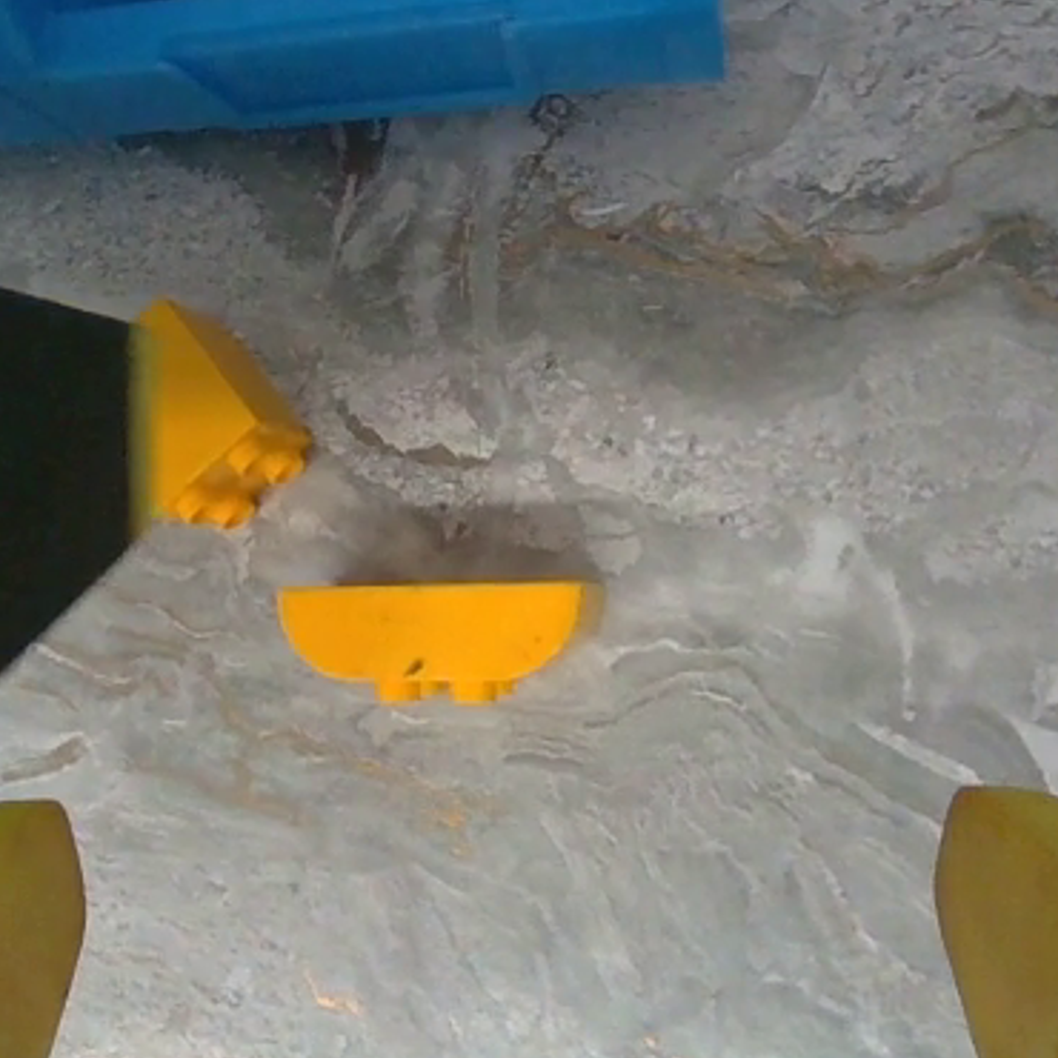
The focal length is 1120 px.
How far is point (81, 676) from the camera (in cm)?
27.3
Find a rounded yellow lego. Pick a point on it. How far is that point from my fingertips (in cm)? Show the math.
Where the fingertips would meet: pixel (511, 850), depth ≈ 9.3 cm
Rounded yellow lego: pixel (433, 627), depth ≈ 22.1 cm
Ahead = object depth − fingertip depth = 22.1 − 9.3 = 12.8 cm
Right of the fingertips ≈ -1.4 cm
Down from the fingertips ≈ 0.4 cm
Total distance = √(ahead² + right² + down²) = √(12.8² + (-1.4)² + 0.4²) = 12.9 cm
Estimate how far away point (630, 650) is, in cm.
24.3
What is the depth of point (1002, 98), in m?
0.242
